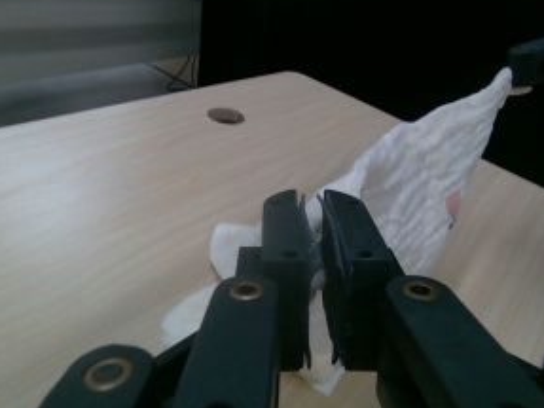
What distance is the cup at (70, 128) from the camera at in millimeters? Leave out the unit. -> Not visible.
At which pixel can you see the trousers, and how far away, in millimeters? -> Trousers not found.
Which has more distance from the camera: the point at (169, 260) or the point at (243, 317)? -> point at (169, 260)
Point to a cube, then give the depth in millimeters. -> Not visible.
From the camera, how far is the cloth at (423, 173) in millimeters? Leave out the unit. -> 171
